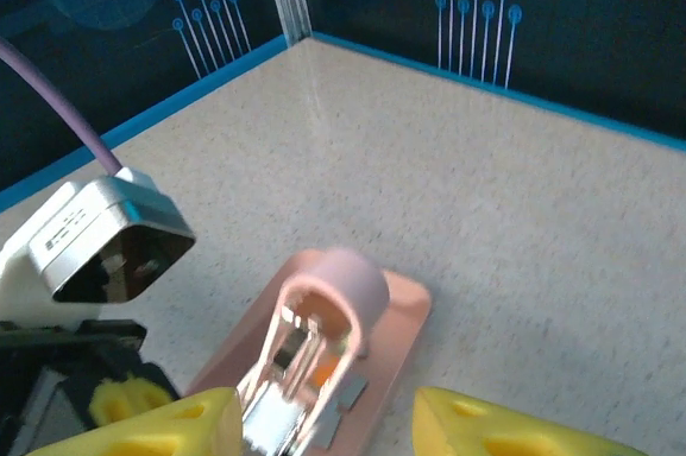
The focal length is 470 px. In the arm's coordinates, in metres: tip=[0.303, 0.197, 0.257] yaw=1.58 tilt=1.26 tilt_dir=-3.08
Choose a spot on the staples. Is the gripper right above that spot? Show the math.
Staples: pixel (350, 394)
Where the gripper would land: below the picture
Gap right in the picture ≈ -0.022 m
Gap up in the picture ≈ 0.124 m
Picture right, in the arm's axes = (cos(yaw), sin(yaw)) = (cos(1.58), sin(1.58)) = (-0.009, 1.000)
Picture up, in the arm's axes = (-sin(yaw), cos(yaw)) = (-1.000, -0.009)
Move = gap right × picture right + gap up × picture up = -0.022 × (-0.009, 1.000) + 0.124 × (-1.000, -0.009) = (-0.124, -0.023) m
Goal = tip + move = (0.303, 0.197) + (-0.124, -0.023) = (0.179, 0.174) m
Distance to move = √((-0.124)² + (-0.023)²) = 0.126 m
Lined up (within 0.02 m)? 0.126 ≥ 0.02, so no
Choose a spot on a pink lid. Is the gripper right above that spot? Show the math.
Pink lid: pixel (341, 276)
Where the gripper would land: below the picture
Gap right in the picture ≈ 0.005 m
Gap up in the picture ≈ 0.028 m
Picture right, in the arm's axes = (cos(yaw), sin(yaw)) = (cos(1.58), sin(1.58)) = (-0.009, 1.000)
Picture up, in the arm's axes = (-sin(yaw), cos(yaw)) = (-1.000, -0.009)
Move = gap right × picture right + gap up × picture up = 0.005 × (-0.009, 1.000) + 0.028 × (-1.000, -0.009) = (-0.028, 0.005) m
Goal = tip + move = (0.303, 0.197) + (-0.028, 0.005) = (0.275, 0.202) m
Distance to move = √((-0.028)² + 0.005²) = 0.028 m
Lined up (within 0.02 m)? 0.028 ≥ 0.02, so no
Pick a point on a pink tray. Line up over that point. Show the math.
Pink tray: pixel (407, 306)
Where the gripper would land: below the picture
Gap right in the picture ≈ 0.030 m
Gap up in the picture ≈ 0.192 m
Picture right, in the arm's axes = (cos(yaw), sin(yaw)) = (cos(1.58), sin(1.58)) = (-0.009, 1.000)
Picture up, in the arm's axes = (-sin(yaw), cos(yaw)) = (-1.000, -0.009)
Move = gap right × picture right + gap up × picture up = 0.030 × (-0.009, 1.000) + 0.192 × (-1.000, -0.009) = (-0.192, 0.028) m
Goal = tip + move = (0.303, 0.197) + (-0.192, 0.028) = (0.111, 0.225) m
Distance to move = √((-0.192)² + 0.028²) = 0.194 m
Lined up to begin with (within 0.02 m)? 0.194 ≥ 0.02, so no
